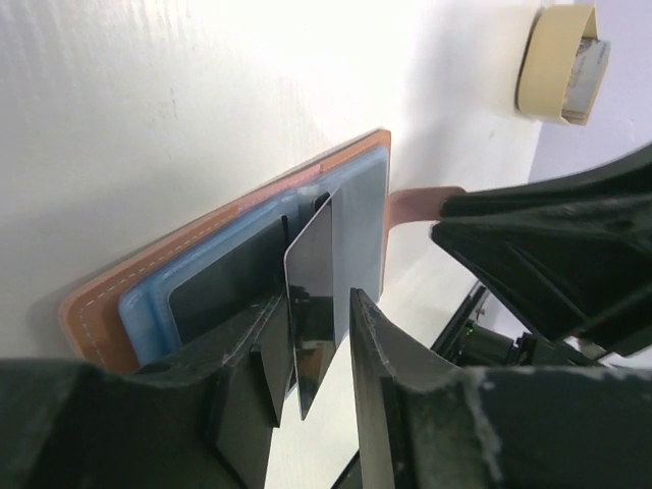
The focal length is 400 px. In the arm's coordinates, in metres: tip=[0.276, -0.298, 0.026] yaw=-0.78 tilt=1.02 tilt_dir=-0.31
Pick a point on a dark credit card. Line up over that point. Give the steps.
Dark credit card: at (314, 290)
Spot straight below the gripper: (307, 287)
Error right in the image ≈ 0.006 m
Error up in the image ≈ -0.006 m
Image right, in the arm's axes = (cos(yaw), sin(yaw)) = (cos(-0.78), sin(-0.78)) = (0.711, -0.703)
Image up, in the arm's axes = (-sin(yaw), cos(yaw)) = (0.703, 0.711)
Move = error right * image right + error up * image up = 0.006 * (0.711, -0.703) + (-0.006) * (0.703, 0.711) = (0.000, -0.008) m
Goal = tip + move = (0.276, -0.298) + (0.000, -0.008) = (0.276, -0.306) m
Length of the move = sqrt(0.000^2 + (-0.008)^2) = 0.008 m
Lined up before moving (within 0.02 m)? 0.008 < 0.02, so yes
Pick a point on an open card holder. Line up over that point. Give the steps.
Open card holder: at (98, 319)
Spot straight below the gripper: (307, 287)
Error right in the image ≈ -0.067 m
Error up in the image ≈ 0.022 m (as if seen from straight overhead; perspective puts the point's pixel below the landing spot)
Image right, in the arm's axes = (cos(yaw), sin(yaw)) = (cos(-0.78), sin(-0.78)) = (0.711, -0.703)
Image up, in the arm's axes = (-sin(yaw), cos(yaw)) = (0.703, 0.711)
Move = error right * image right + error up * image up = -0.067 * (0.711, -0.703) + 0.022 * (0.703, 0.711) = (-0.032, 0.063) m
Goal = tip + move = (0.276, -0.298) + (-0.032, 0.063) = (0.244, -0.235) m
Length of the move = sqrt((-0.032)^2 + 0.063^2) = 0.071 m
Lined up before moving (within 0.02 m)? 0.071 >= 0.02, so no
